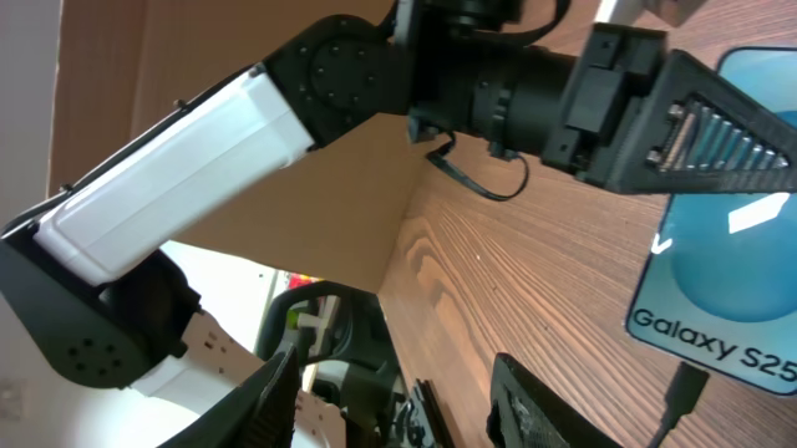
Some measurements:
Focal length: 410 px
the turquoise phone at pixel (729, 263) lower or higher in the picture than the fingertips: higher
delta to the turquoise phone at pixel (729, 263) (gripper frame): 0.151 m right / 0.021 m down / 0.087 m forward
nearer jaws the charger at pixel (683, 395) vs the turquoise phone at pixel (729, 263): the turquoise phone
